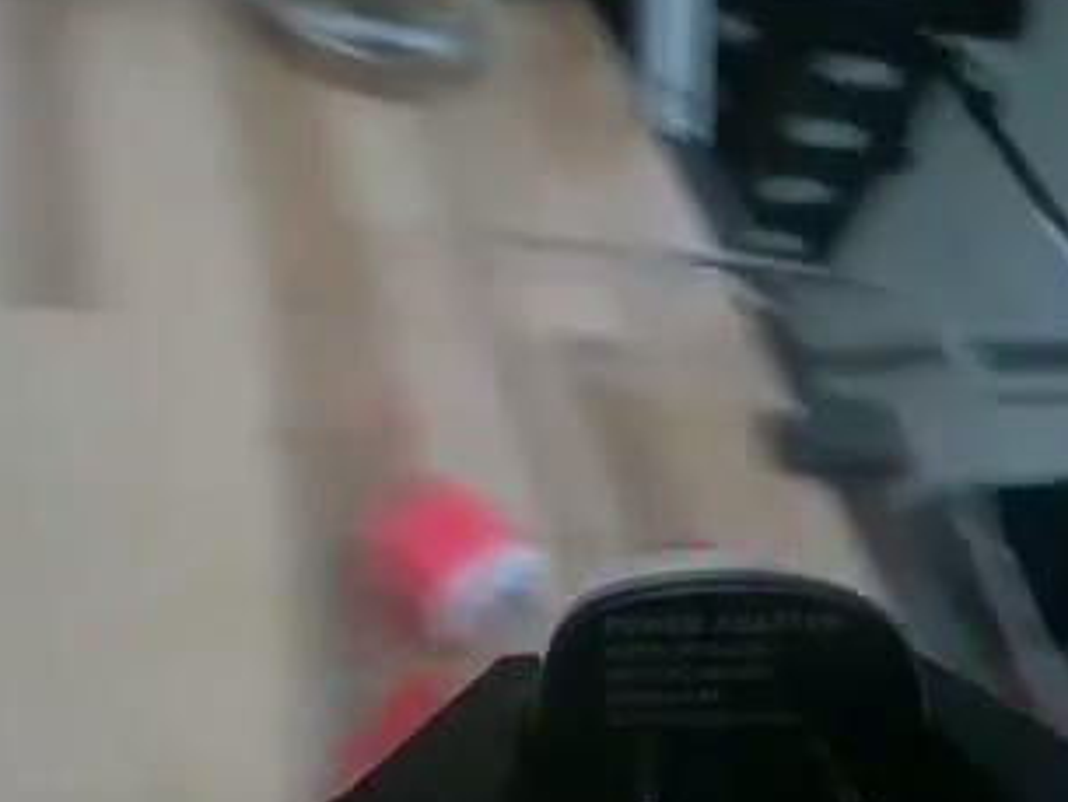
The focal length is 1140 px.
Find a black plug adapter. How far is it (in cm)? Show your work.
Position in the image: (719, 758)
Opposite edges: (534, 775), (922, 775)
Size in pixels = 922 - 534 = 388 px
Actual size ≈ 2.8 cm
Distance = focal length · actual size / size in pixels = 1140 · 2.8 / 388 = 8.2 cm
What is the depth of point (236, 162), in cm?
41.0
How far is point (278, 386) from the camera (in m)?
0.356
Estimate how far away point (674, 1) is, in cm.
49.9
